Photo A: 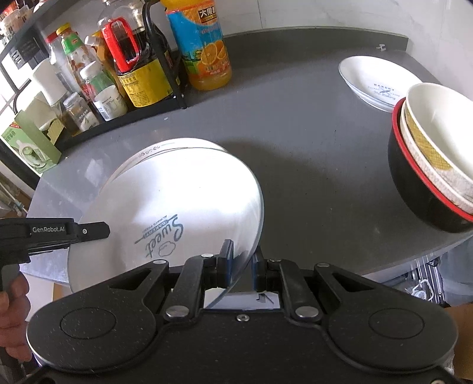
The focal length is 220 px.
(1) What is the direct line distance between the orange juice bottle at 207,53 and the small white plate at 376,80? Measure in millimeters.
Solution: 308 mm.
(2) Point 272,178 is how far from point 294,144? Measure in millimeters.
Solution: 59 mm.
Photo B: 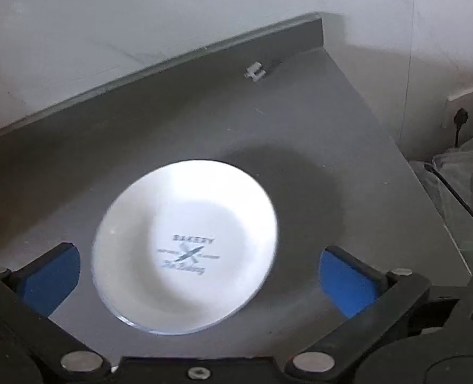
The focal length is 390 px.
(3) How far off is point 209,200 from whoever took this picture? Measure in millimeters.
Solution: 389 mm.
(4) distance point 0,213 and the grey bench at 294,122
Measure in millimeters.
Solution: 393 mm.
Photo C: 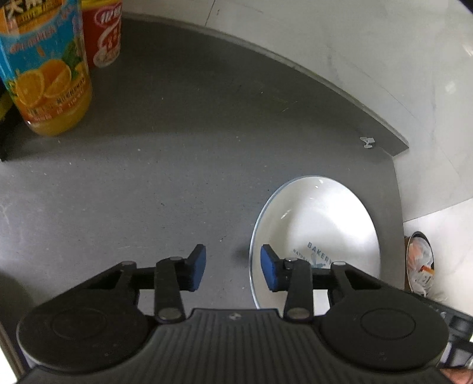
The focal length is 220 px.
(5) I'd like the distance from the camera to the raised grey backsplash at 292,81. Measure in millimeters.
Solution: 266 mm.
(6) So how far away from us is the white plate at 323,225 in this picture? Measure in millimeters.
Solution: 229 mm.
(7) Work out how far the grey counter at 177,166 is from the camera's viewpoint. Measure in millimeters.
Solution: 200 mm.
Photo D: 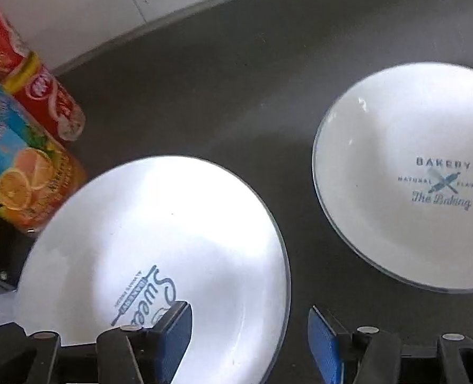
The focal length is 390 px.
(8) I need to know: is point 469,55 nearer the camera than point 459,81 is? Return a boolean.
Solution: False
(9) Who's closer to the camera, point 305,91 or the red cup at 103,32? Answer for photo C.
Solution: The red cup at 103,32.
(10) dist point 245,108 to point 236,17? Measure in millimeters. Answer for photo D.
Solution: 107 mm.
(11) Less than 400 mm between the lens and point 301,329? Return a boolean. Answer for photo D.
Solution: True
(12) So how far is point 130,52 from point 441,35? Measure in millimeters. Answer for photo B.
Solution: 503 mm.
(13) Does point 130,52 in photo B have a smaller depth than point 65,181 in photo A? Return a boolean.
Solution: False
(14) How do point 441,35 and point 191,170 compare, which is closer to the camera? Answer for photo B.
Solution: Point 191,170.
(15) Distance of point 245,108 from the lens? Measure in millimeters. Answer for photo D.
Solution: 330 mm.
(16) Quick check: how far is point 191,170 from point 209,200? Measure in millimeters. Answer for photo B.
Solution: 35 mm.
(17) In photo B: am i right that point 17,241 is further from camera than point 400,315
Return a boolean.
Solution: True
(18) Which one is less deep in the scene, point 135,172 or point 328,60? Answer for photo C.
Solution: Point 135,172.
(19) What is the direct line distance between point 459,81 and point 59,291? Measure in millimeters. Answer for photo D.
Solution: 340 mm.
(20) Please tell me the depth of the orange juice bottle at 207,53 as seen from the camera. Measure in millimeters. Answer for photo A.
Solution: 298 mm.
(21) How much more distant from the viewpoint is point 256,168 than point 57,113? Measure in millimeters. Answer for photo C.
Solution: 92 mm.
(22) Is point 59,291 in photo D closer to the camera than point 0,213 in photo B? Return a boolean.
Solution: True
